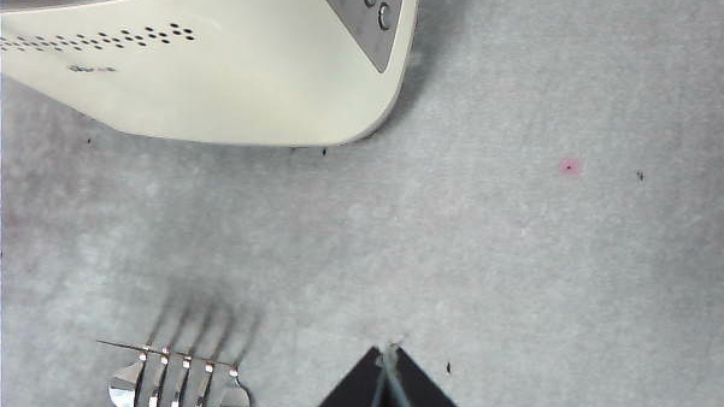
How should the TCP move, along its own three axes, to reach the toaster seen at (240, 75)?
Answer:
The hand-frame displacement from the fingertips to the toaster seen at (240, 75) is 7.2 centimetres left, 5.8 centimetres up and 15.3 centimetres forward.
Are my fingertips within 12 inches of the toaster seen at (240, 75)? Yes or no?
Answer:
yes
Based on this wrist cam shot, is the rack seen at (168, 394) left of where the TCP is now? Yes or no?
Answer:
yes
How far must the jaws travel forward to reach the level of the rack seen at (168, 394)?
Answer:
Along the gripper's pointing direction, the rack seen at (168, 394) lies ahead of the fingertips by 19.2 centimetres.
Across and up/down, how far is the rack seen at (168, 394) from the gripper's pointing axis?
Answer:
The sideways and vertical offset from the gripper's axis to the rack seen at (168, 394) is 15.2 centimetres left and 14.8 centimetres down.
